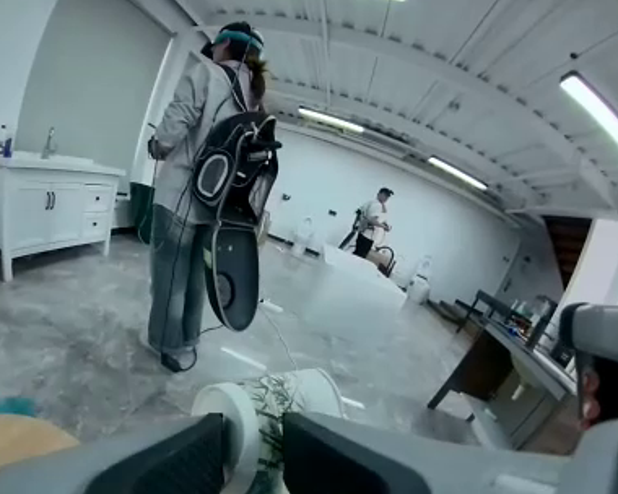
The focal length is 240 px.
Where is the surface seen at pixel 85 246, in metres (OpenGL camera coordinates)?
(-2.077, 0.097, -1.743)

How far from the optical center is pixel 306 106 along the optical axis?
180.11 inches

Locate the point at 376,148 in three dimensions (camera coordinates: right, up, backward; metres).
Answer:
(1.444, 2.071, -5.230)

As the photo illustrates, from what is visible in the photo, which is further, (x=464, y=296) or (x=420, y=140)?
(x=464, y=296)

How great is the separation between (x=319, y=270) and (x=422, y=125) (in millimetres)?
3447

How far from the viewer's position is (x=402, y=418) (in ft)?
4.328

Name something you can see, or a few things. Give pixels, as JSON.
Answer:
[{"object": "cup", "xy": [291, 392]}, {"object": "backpack", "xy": [244, 164]}]

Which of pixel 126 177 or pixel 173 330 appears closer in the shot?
pixel 173 330

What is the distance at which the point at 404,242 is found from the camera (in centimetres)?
571.4

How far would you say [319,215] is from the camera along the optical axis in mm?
5791

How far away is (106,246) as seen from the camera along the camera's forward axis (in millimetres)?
1743

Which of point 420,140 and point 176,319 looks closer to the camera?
point 176,319

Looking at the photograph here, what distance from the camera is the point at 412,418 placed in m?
1.351

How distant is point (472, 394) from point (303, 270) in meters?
2.862

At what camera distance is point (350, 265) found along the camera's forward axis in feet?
7.887

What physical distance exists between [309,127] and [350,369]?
521.1 centimetres

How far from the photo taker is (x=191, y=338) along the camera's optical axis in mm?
1074

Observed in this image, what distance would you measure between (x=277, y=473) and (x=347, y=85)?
4468 mm
